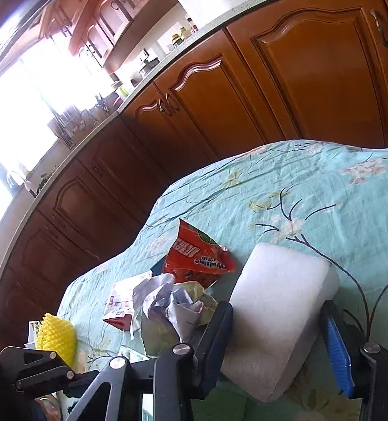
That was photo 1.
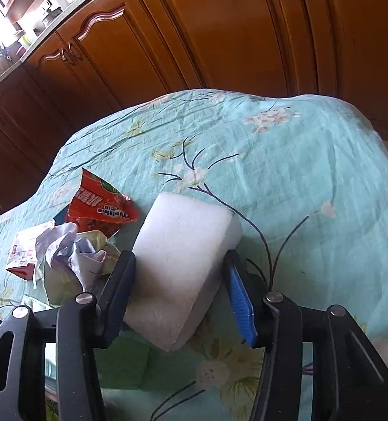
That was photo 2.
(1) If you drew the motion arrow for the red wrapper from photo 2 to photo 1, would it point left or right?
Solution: Right
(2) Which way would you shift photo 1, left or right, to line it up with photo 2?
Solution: Left
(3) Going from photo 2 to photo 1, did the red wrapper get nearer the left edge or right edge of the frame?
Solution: Right edge
